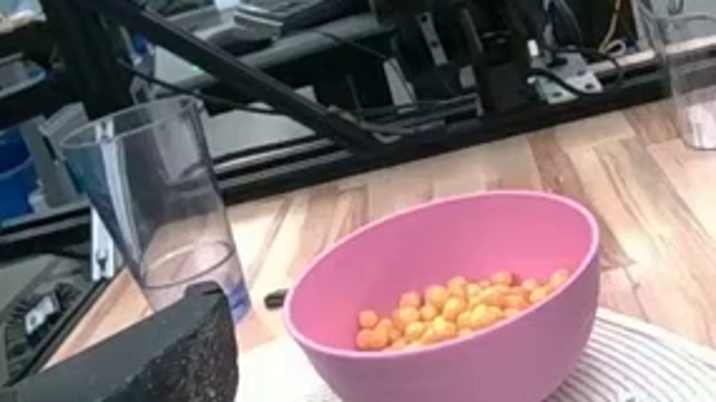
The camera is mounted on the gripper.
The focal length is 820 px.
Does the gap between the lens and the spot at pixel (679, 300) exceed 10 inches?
yep
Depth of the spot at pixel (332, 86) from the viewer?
135.8 centimetres
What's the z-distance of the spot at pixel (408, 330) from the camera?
42.0 centimetres
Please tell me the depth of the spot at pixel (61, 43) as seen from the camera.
79.7 centimetres
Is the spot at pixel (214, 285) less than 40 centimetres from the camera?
nope
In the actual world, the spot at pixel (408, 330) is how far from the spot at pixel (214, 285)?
19.9 centimetres
